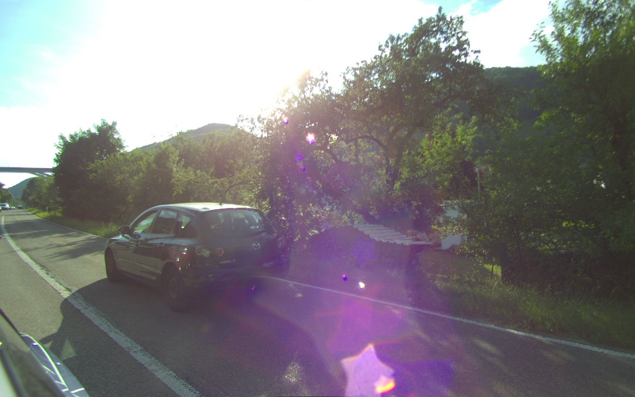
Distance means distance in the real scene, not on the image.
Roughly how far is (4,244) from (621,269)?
18.1 metres

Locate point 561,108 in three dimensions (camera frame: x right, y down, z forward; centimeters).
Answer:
(418, -145, 554)

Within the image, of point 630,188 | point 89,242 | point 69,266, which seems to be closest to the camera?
point 630,188

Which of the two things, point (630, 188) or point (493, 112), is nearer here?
point (630, 188)

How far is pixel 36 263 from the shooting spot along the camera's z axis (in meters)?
8.33

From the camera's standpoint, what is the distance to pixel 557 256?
20.4ft

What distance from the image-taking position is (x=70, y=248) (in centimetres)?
1104

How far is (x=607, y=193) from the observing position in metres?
4.54

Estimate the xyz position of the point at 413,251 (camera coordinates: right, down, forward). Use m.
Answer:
(2.52, 1.31, 8.25)

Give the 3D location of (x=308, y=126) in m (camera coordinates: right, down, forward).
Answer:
(-0.12, -1.95, 9.31)

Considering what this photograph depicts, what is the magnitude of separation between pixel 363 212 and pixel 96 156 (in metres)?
26.2

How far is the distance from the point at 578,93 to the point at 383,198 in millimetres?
6343

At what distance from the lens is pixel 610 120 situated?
5.36 m

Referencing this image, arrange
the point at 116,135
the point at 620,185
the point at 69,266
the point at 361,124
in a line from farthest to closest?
the point at 116,135 → the point at 361,124 → the point at 69,266 → the point at 620,185

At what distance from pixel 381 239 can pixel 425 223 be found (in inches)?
89.3

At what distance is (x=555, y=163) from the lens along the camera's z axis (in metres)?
5.19

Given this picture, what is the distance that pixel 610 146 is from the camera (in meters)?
5.47

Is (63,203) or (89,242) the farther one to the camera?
(63,203)

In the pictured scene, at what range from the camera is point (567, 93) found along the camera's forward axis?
487cm

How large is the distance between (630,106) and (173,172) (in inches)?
700

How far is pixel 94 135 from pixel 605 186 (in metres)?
35.8

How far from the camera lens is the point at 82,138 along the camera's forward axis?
92.2ft

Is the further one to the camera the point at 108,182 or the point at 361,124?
the point at 108,182
